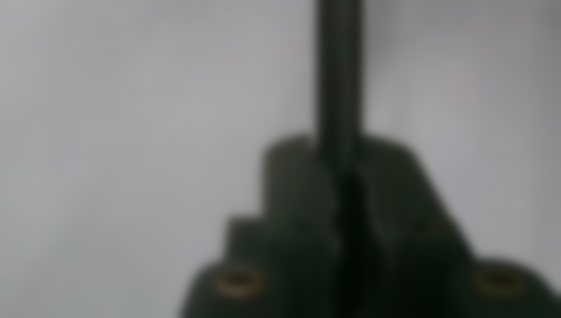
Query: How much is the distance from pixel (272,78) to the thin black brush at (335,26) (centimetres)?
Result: approximately 15.7 cm
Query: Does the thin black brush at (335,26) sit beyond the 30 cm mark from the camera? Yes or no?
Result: no
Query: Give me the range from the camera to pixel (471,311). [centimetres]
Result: approximately 6.7 cm
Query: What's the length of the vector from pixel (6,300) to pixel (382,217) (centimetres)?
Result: approximately 14.0 cm
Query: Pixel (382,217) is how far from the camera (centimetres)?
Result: approximately 8.5 cm
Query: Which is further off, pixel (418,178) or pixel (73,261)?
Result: pixel (73,261)
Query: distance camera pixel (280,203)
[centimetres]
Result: approximately 8.6 cm
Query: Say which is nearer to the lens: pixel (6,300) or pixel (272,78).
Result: pixel (6,300)
